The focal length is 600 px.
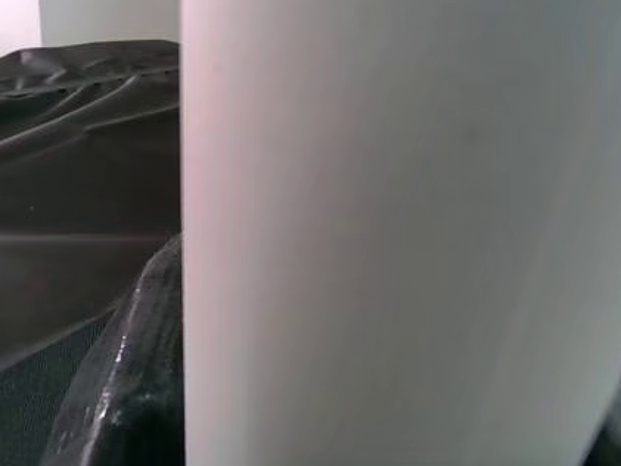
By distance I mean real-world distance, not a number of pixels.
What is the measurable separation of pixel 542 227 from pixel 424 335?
0.014 m

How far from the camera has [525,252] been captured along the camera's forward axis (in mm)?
52

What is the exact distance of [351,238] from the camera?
0.170 feet

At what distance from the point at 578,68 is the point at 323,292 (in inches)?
1.07

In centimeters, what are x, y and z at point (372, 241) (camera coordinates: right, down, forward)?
(0.5, 0.1, 5.2)

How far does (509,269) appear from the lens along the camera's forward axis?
0.053 meters

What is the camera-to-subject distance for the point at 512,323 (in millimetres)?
56

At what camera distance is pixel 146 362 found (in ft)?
0.203

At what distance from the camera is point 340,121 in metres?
0.047

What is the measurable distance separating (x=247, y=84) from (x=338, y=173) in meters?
0.011

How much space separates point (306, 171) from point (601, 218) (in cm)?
2.5

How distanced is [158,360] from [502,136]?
4.0cm

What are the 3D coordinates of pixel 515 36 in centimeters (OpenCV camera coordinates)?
(1.5, -1.4, 4.4)

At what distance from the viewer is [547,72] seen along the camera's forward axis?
45 millimetres

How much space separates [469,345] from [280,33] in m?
0.033

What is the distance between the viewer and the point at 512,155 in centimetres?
4.8

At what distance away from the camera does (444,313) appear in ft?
0.180

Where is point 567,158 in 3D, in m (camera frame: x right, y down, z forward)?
(0.020, -0.006, 0.048)
